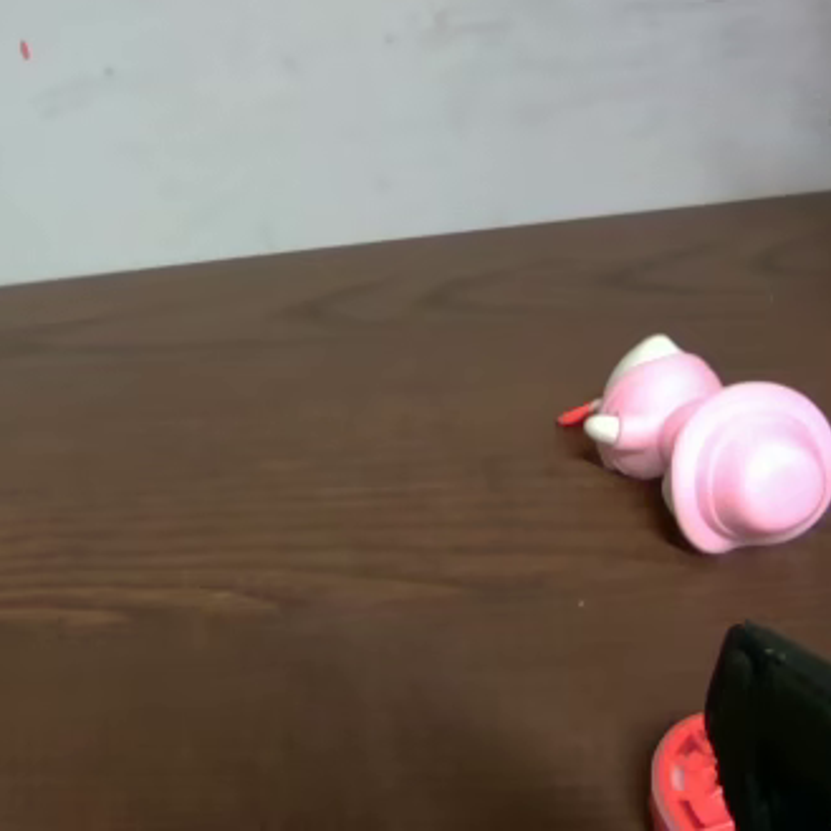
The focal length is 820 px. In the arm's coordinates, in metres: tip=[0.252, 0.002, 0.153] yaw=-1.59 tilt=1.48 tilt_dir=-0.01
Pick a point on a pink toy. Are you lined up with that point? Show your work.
Pink toy: at (741, 448)
Going straight down, the gripper lands: below the picture
Gap right in the picture ≈ 0.145 m
Gap up in the picture ≈ 0.174 m
Picture right, in the arm's axes = (cos(yaw), sin(yaw)) = (cos(-1.59), sin(-1.59)) = (-0.019, -1.000)
Picture up, in the arm's axes = (-sin(yaw), cos(yaw)) = (1.000, -0.019)
Move = gap right × picture right + gap up × picture up = 0.145 × (-0.019, -1.000) + 0.174 × (1.000, -0.019) = (0.171, -0.148) m
New position = tip + move = (0.252, 0.002) + (0.171, -0.148) = (0.423, -0.146) m
Length of the move = √(0.171² + (-0.148)²) = 0.226 m
Lined up (within 0.02 m)? 0.226 ≥ 0.02, so no
